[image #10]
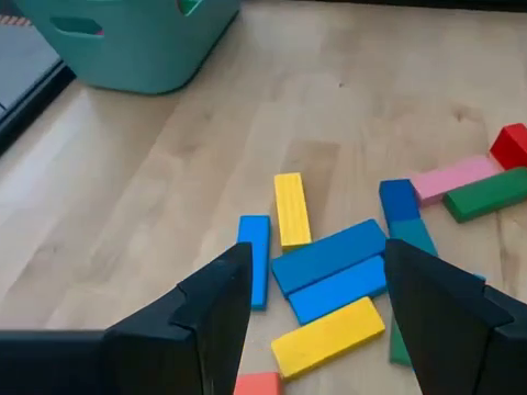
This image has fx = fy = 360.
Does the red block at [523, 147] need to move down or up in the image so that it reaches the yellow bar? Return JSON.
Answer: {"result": "down"}
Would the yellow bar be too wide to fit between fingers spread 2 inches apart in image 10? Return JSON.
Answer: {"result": false}
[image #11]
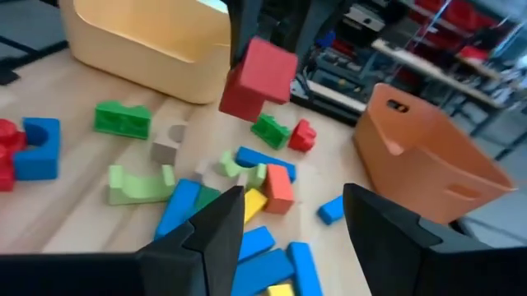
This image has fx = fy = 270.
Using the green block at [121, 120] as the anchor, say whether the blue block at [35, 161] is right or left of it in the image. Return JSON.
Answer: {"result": "left"}
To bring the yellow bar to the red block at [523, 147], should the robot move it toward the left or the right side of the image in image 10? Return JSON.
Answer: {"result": "right"}
